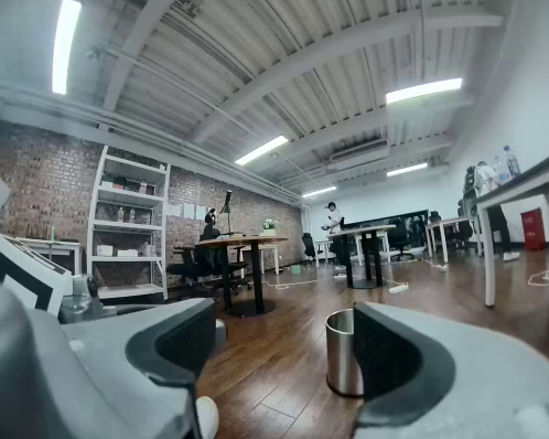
Check which of the spot at (179, 257) and the wastebasket at (342, 353) is farther from the camera. The spot at (179, 257) is deeper.
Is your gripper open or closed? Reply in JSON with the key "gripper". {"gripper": "open"}
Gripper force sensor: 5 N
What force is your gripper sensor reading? My gripper force sensor is reading 5 N.
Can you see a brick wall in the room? Yes, there is a brick wall on the left side of the room.
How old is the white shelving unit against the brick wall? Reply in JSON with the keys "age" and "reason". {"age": null, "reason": "I can't tell the shelving unit's age from the photo"}
Determine whether the spot at (160, 117) is located at a distance greater than 4.6 meters from the camera. No.
